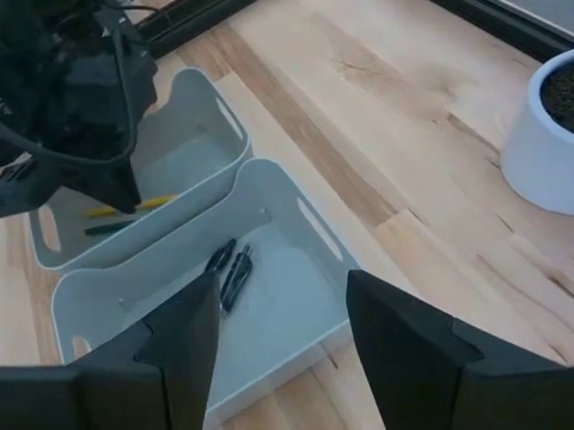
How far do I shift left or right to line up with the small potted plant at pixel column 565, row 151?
From here, 19.3 centimetres to the right.
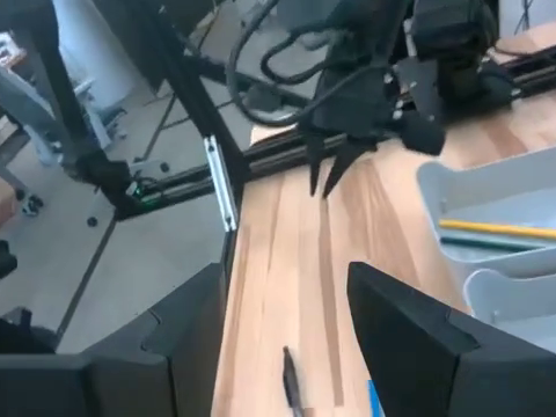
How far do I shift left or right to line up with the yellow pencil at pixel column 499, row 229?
From here, 25.0 centimetres to the right.
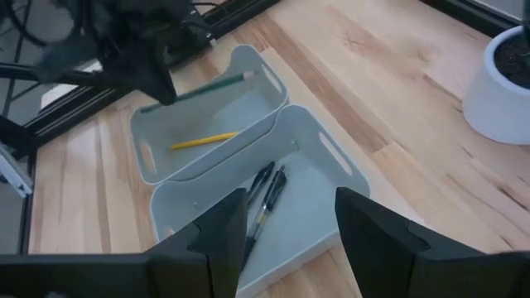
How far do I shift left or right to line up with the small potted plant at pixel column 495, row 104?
From here, 21.2 centimetres to the right.
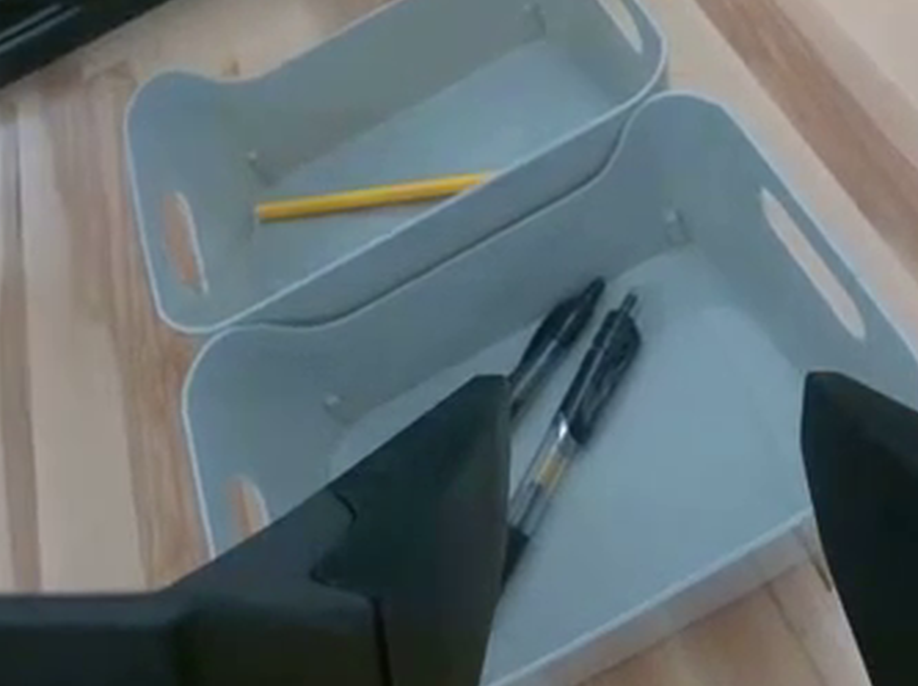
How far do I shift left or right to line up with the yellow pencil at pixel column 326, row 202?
From here, 12.1 centimetres to the left.
